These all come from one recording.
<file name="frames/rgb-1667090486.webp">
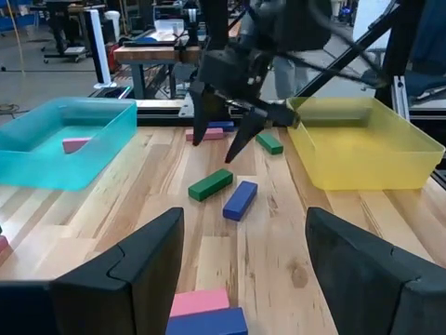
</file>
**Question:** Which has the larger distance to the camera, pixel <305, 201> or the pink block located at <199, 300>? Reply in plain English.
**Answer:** Pixel <305, 201> lies farther out.

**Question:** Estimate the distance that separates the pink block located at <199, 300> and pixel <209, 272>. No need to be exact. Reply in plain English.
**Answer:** Estimated: 0.05 m.

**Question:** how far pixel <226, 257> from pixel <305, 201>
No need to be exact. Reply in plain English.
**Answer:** Approximately 0.15 m.

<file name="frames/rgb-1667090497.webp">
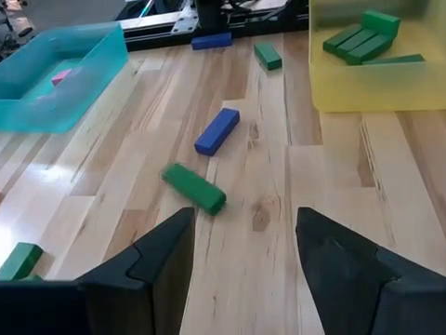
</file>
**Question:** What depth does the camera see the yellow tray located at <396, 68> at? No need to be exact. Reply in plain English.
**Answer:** Approximately 0.32 m.

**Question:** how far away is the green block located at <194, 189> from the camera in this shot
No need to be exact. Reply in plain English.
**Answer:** Around 0.32 m.

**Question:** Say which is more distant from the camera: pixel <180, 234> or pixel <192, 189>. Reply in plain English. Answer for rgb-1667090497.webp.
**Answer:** That's pixel <192, 189>.

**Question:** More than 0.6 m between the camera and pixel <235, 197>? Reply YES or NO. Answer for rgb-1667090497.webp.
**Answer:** NO

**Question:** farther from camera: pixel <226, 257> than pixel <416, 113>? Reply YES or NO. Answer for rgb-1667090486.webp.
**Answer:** NO

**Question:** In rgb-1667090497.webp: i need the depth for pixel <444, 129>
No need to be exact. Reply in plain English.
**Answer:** Roughly 0.33 m from the viewpoint.

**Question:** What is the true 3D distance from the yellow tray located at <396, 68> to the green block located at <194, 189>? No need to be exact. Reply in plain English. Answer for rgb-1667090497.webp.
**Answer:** roughly 0.25 m

